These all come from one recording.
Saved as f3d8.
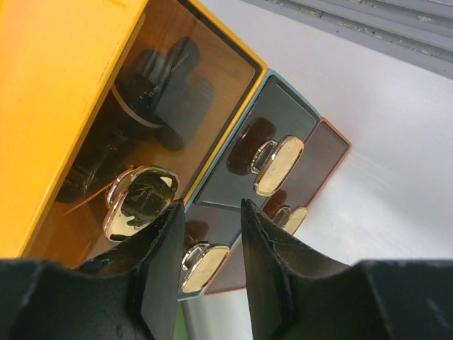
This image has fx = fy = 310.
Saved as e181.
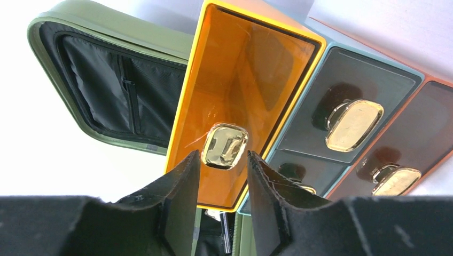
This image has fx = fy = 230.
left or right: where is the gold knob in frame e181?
right

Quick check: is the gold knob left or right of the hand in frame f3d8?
left

